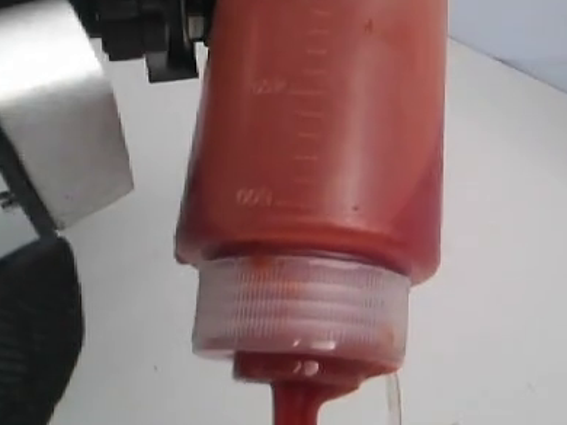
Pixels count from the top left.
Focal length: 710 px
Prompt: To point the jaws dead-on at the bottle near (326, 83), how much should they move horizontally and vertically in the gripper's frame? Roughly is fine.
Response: Left: 1 cm; up: 3 cm.

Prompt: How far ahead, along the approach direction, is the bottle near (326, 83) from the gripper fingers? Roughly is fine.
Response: Around 4 cm.

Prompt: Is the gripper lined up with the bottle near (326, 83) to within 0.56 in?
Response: No.

